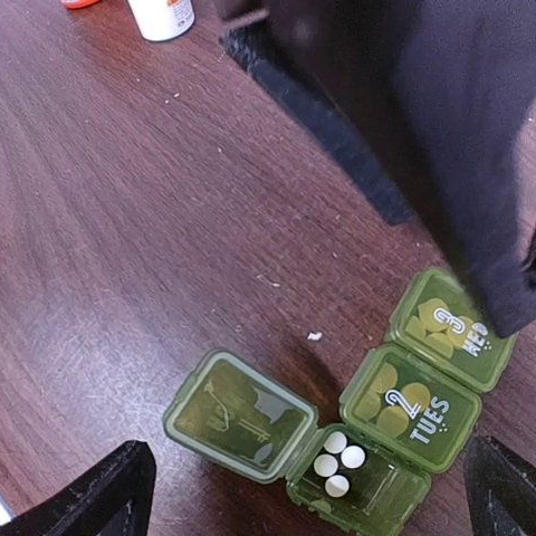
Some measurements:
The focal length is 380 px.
(1) Across the image, toward the pill box at (x=436, y=323), which way does the white pill bottle at (x=162, y=19) need to go? Left or right?
Solution: Right
(2) Within the camera frame, is the white pill bottle at (x=162, y=19) situated up or down from the pill box at (x=436, y=323)?
Solution: Up
(3) hey, quick one: if someone slid the white pill bottle at (x=162, y=19) over to the pill box at (x=436, y=323), would it be getting closer to the camera or farther from it?
Solution: Closer
